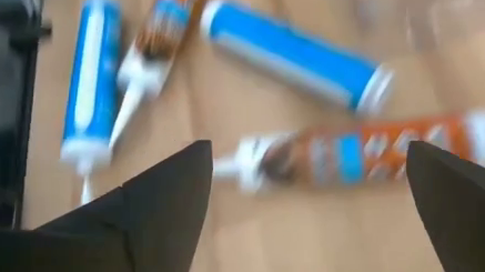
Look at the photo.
1. How far does the hand need to go straight ahead to be even with the blue tube at pixel (x=346, y=79)? Use a full sentence.
The approach depth from the fingertips to the blue tube at pixel (x=346, y=79) is about 8.9 in.
2. So is the blue tube at pixel (x=346, y=79) left of the fingers, or right of them? Use a full sentence.
For alignment with the blue tube at pixel (x=346, y=79), the direction of travel is right.
